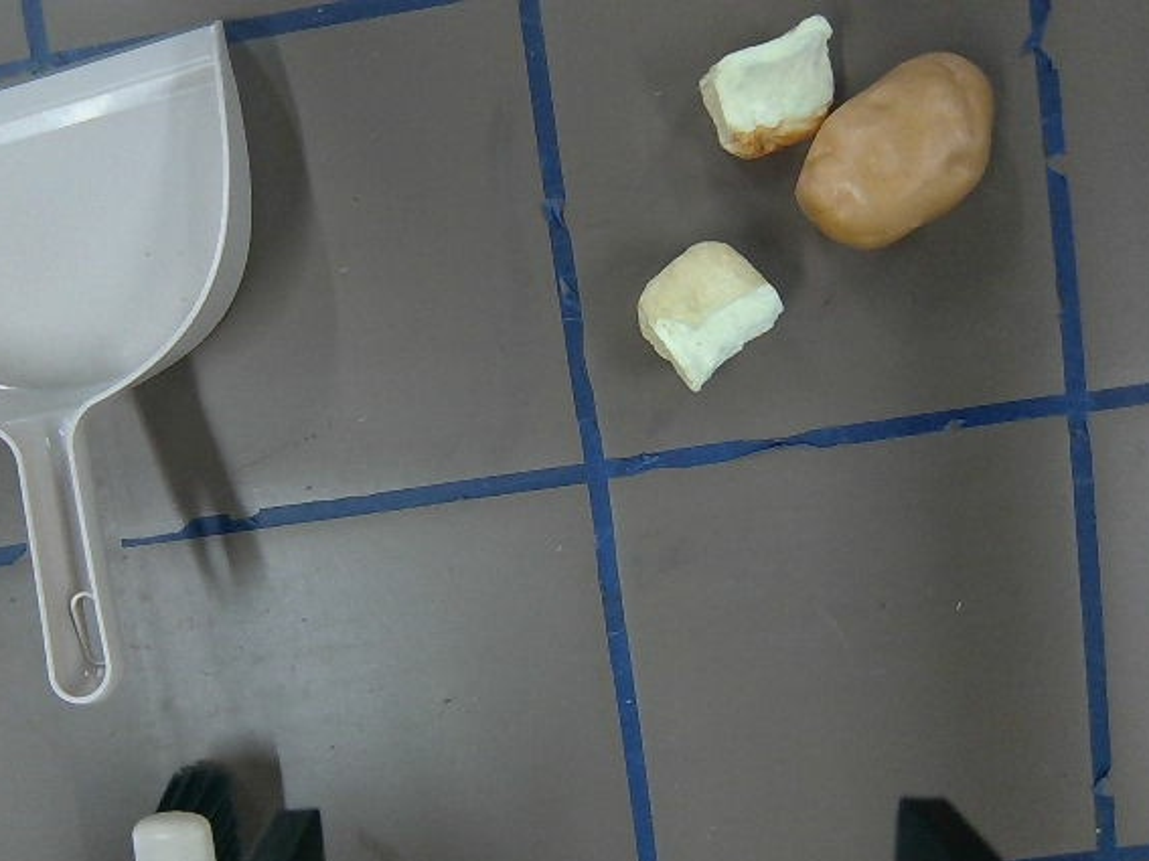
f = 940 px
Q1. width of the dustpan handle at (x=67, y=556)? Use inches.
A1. 1.2 inches

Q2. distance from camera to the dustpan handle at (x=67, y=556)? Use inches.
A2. 16.5 inches

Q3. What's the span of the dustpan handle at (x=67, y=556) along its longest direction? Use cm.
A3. 12.8 centimeters

